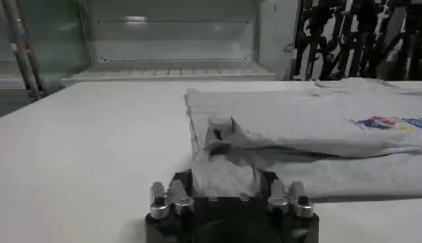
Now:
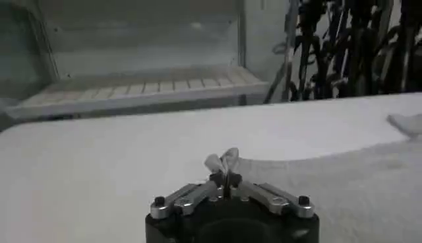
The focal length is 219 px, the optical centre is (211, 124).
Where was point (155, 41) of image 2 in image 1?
[180, 35]
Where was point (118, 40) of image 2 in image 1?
[149, 33]
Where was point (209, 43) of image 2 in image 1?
[227, 39]
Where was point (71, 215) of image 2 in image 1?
[131, 118]
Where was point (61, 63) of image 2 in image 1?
[100, 49]
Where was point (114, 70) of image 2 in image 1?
[143, 58]
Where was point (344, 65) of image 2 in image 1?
[349, 64]
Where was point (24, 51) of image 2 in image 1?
[74, 36]
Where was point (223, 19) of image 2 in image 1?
[241, 19]
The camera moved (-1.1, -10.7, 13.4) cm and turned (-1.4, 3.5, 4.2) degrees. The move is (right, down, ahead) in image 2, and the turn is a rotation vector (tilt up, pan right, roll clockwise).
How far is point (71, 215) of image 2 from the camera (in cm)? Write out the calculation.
Match in image 1: (131, 118)
Lens distortion: small
With the camera's turn undone = (131, 118) rotated by (1.4, -3.5, -4.2) degrees = (115, 119)
Shift in y = 119 - 215 = -96 px
Pixels from centre = 119 - 124 = -5 px
Depth = (focal length × move down - pixels from centre × move ahead) / shift = (219 × (-10.7) - (-5) × 13.4) / (-96) = (-2343.3 - (-67)) / (-96) = -2276.3 / (-96) = 23.7 cm
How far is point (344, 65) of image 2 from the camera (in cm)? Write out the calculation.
Match in image 1: (349, 64)
Lens distortion: small
With the camera's turn undone = (349, 64) rotated by (1.4, -3.5, -4.2) degrees = (327, 51)
Shift in x = 327 - 344 = -17 px
Pixels from centre = 327 - 211 = 116 px
Depth = (focal length × move right - pixels from centre × move ahead) / shift = (219 × (-1.1) - 116 × 13.4) / (-17) = (-240.9 - 1554.4) / (-17) = -1795.3 / (-17) = 105.6 cm
